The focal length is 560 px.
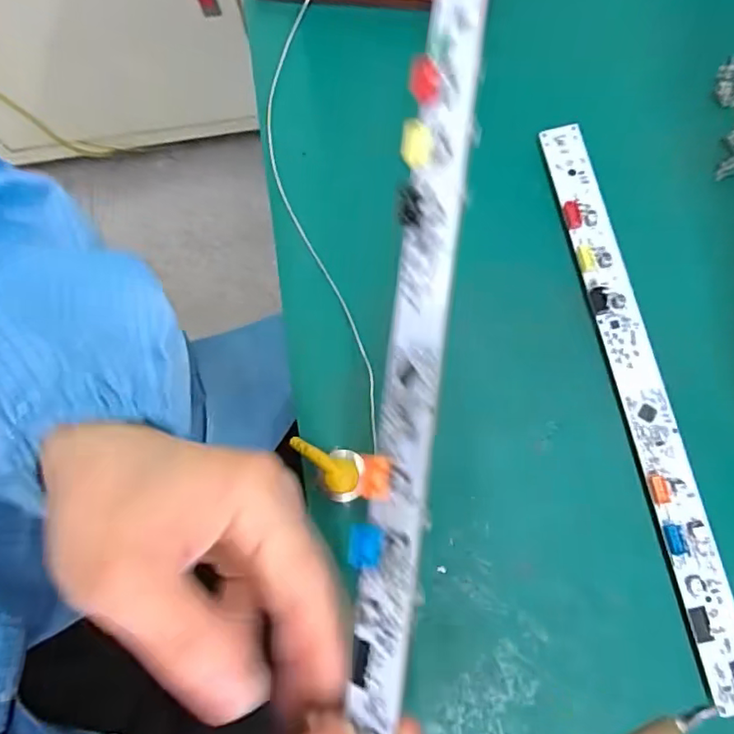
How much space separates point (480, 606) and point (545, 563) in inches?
1.45

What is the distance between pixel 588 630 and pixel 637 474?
0.248 ft

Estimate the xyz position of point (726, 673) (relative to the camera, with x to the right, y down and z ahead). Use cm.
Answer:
(15.6, 13.3, 23.1)

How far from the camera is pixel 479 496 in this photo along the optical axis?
0.895 ft

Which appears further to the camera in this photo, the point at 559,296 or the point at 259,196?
the point at 259,196

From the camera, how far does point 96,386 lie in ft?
0.738

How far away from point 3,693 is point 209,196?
101.4 centimetres

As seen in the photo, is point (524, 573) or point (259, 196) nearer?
point (524, 573)

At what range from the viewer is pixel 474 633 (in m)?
0.255

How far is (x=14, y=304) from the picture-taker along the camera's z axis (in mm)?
227

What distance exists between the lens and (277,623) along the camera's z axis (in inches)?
7.35

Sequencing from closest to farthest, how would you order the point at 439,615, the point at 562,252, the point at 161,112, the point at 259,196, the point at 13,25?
the point at 439,615
the point at 562,252
the point at 13,25
the point at 161,112
the point at 259,196

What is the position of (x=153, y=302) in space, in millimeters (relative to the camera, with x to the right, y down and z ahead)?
(-98, -30, 272)

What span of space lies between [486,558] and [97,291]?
21.5cm

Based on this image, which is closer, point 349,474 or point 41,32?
point 349,474

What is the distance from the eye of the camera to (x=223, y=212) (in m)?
1.139

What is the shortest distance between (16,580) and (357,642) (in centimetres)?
18.9

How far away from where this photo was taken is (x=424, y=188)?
20.1cm

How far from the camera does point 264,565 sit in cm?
19.0

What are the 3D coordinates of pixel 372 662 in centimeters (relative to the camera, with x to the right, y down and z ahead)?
(0.2, 9.5, 18.0)

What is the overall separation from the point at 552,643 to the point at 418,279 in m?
0.180

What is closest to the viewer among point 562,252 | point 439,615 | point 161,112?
point 439,615

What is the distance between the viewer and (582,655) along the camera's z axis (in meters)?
0.248
